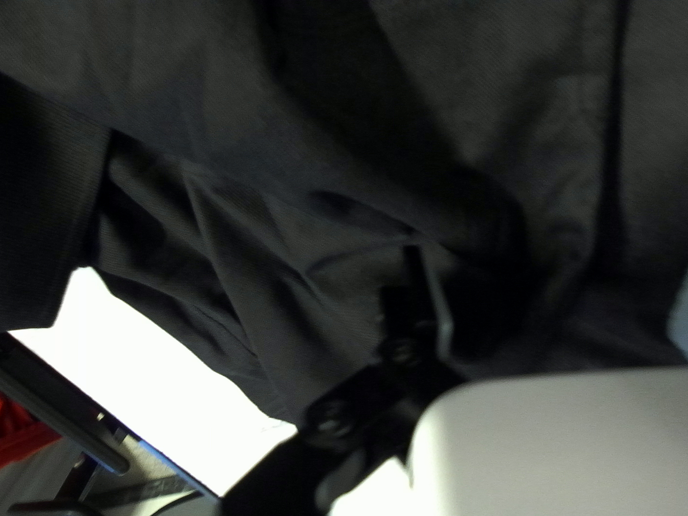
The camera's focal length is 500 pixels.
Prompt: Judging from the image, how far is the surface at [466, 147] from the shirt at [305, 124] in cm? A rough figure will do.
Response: 5 cm

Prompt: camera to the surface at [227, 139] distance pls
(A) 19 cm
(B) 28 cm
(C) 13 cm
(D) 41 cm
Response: C

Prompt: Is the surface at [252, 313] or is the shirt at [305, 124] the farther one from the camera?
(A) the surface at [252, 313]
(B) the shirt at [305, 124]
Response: A

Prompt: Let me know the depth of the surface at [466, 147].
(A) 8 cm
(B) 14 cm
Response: B

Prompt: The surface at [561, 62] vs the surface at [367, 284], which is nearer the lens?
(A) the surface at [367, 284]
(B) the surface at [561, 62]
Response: B

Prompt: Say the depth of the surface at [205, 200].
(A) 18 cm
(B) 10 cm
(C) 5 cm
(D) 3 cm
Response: A

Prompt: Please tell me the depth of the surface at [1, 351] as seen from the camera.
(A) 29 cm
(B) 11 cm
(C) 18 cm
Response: A

